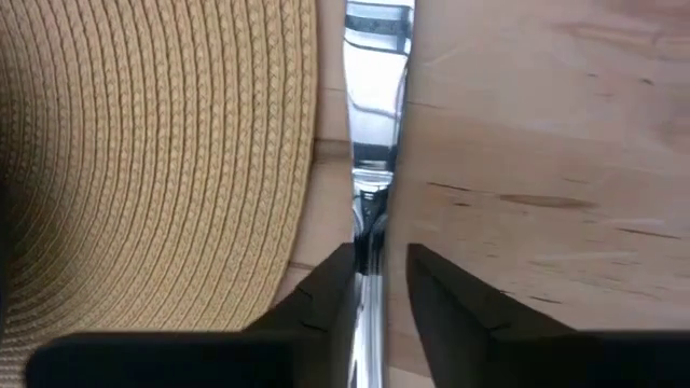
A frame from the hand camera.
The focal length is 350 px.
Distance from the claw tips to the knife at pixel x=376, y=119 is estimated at 4.2 centimeters.
